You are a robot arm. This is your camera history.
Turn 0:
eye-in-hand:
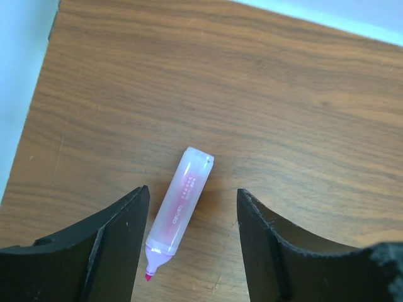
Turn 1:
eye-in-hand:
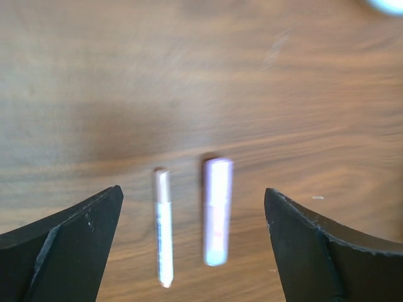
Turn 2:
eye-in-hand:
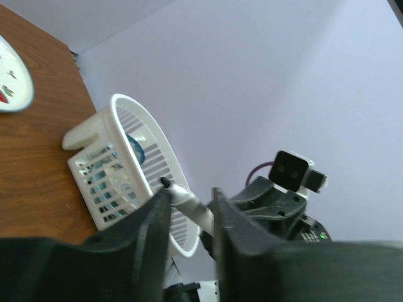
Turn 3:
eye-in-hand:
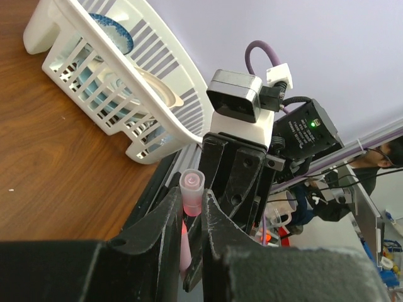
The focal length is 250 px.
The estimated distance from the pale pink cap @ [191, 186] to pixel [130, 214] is 37.0 centimetres.
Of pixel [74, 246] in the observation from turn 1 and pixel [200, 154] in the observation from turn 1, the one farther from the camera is pixel [200, 154] in the observation from turn 1.
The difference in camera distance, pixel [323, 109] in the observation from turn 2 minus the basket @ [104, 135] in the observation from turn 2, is 22.2 centimetres.
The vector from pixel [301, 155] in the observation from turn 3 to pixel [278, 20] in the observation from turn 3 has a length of 46.1 centimetres.
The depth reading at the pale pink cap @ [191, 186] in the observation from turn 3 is 12.6 centimetres.
